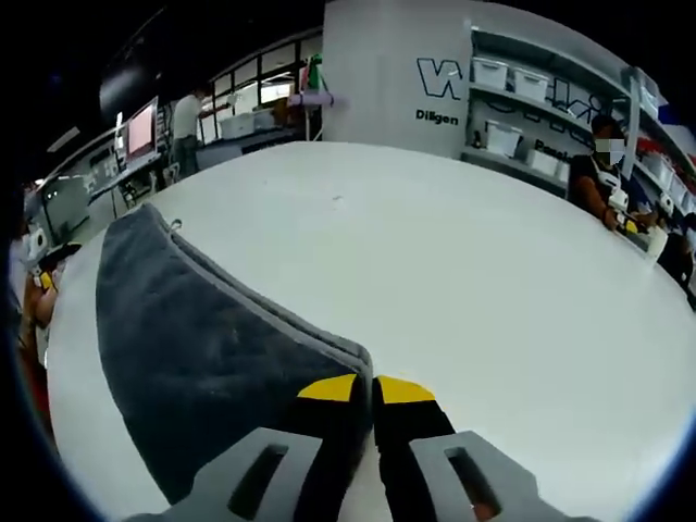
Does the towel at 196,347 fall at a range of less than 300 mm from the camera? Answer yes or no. Yes.
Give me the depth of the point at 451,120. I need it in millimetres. 1851
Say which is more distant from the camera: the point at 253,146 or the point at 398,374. point at 253,146
